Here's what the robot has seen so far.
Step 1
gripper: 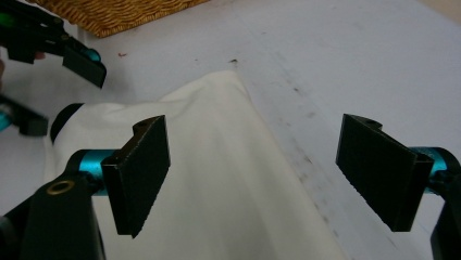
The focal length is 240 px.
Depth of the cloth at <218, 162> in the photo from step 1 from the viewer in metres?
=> 0.197
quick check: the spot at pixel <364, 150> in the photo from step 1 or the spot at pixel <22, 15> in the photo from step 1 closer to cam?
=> spot at pixel <364, 150> in the photo from step 1
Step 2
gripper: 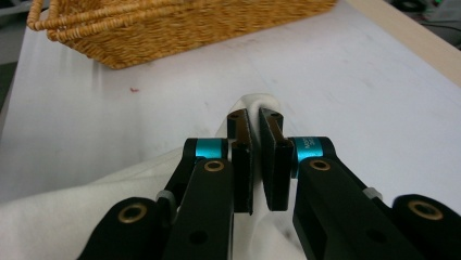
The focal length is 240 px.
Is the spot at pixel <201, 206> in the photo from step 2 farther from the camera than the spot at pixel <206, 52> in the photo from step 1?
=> no
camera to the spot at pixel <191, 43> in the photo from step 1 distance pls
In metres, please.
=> 0.279
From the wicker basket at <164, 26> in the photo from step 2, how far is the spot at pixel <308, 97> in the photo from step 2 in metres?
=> 0.184
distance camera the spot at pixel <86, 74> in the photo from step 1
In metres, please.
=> 0.221
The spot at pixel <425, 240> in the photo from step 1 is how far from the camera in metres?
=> 0.156
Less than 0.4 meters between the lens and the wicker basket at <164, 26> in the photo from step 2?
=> yes
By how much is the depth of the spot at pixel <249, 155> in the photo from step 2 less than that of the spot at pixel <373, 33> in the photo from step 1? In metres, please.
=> 0.183
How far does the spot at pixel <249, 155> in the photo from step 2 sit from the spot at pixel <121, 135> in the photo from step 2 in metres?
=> 0.209
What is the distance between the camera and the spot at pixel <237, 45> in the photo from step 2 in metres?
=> 0.330
